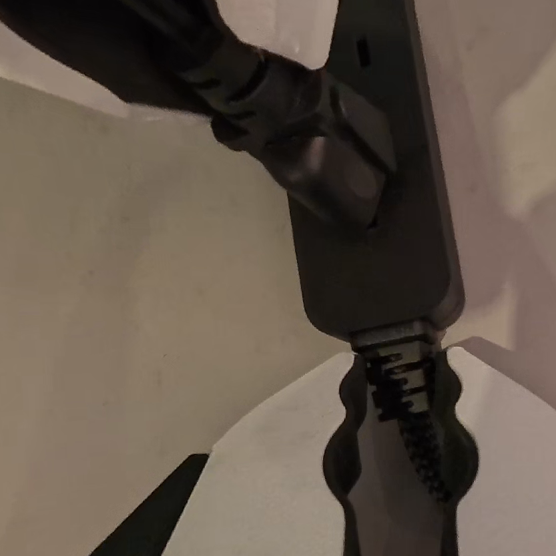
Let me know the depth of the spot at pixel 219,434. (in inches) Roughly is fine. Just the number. 7
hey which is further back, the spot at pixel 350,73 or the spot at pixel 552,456 spot at pixel 350,73
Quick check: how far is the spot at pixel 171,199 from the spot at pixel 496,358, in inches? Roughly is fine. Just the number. 5
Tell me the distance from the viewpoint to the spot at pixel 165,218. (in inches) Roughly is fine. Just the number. 8
